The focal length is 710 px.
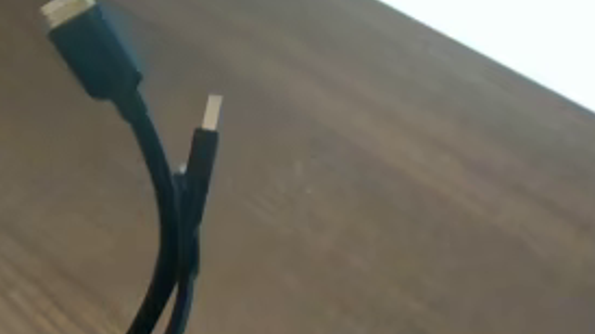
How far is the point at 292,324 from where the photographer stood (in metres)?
0.51

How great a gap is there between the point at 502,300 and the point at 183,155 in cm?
26.0

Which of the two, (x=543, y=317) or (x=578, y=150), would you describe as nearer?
(x=543, y=317)

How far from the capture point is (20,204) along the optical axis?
0.52 metres

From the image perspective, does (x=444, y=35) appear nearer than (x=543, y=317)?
No

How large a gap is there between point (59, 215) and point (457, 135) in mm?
330

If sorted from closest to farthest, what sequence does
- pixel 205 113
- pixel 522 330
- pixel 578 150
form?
pixel 522 330
pixel 205 113
pixel 578 150

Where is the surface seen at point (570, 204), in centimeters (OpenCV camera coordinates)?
(20.7, 2.8, 59.8)

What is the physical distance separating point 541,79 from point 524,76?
1.4cm

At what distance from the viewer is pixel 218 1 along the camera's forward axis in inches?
25.66

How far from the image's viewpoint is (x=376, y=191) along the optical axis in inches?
22.71

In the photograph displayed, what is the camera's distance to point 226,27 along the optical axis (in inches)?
25.13

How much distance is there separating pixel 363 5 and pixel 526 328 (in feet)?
1.02

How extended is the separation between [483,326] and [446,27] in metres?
0.27

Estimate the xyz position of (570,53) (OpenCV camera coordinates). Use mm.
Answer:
(216, -93, 614)

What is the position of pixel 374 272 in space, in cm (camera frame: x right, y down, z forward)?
(5.4, 7.7, 54.4)

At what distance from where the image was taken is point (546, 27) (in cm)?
60.8

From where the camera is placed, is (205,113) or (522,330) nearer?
(522,330)

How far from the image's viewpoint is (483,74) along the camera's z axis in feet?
2.14

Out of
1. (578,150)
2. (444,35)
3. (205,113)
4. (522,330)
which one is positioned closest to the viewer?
(522,330)

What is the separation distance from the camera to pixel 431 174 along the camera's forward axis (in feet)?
1.94

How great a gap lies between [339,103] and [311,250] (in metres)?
0.14

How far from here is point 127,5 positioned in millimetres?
634
